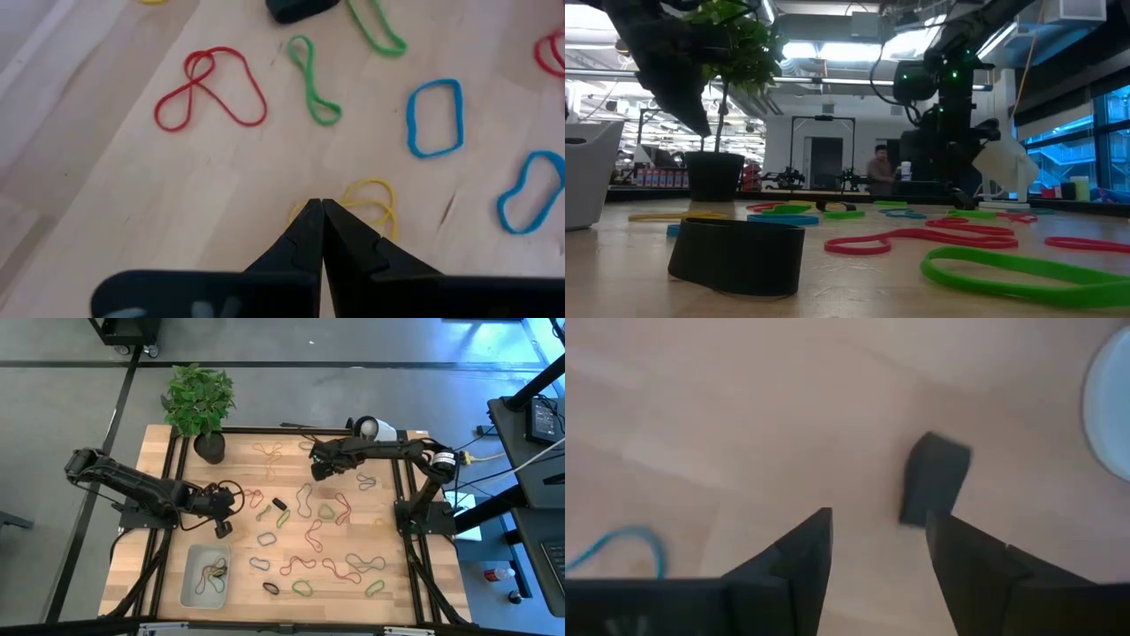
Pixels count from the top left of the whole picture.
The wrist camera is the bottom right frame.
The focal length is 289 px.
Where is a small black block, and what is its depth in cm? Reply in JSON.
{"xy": [934, 482], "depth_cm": 15.0}
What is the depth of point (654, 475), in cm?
14.4
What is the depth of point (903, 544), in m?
0.165
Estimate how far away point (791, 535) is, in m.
0.079
